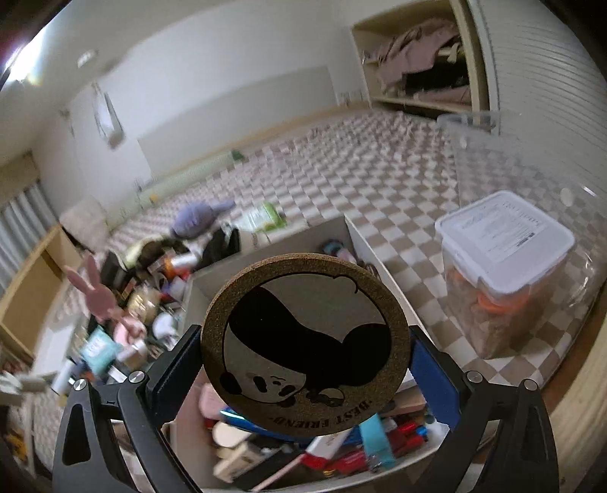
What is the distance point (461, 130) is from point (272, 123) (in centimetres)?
114.9

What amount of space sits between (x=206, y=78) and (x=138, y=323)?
3.949 ft

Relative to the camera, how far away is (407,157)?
2.100ft

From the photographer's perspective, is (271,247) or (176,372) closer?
(176,372)

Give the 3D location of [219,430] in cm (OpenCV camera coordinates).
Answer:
(-9.3, 18.1, 18.9)

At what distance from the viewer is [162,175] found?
1.11m

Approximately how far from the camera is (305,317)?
0.09 meters

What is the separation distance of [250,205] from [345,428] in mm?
689

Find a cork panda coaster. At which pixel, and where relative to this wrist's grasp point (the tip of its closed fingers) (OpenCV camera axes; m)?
(305, 341), offset (-0.001, -0.004, -0.039)

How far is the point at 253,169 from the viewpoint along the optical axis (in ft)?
3.10

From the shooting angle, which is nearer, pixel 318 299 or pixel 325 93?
pixel 318 299

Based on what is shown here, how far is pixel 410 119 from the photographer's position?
863 millimetres

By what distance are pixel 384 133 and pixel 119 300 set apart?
3.620ft

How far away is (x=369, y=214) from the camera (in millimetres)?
499

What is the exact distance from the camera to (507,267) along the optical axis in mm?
146

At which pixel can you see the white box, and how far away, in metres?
(205,288), 0.345 metres

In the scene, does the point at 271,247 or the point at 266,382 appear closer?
the point at 266,382

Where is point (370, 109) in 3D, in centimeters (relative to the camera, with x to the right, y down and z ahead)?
(39.0, -92.0, 117.1)

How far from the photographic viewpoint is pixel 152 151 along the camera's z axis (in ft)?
3.31
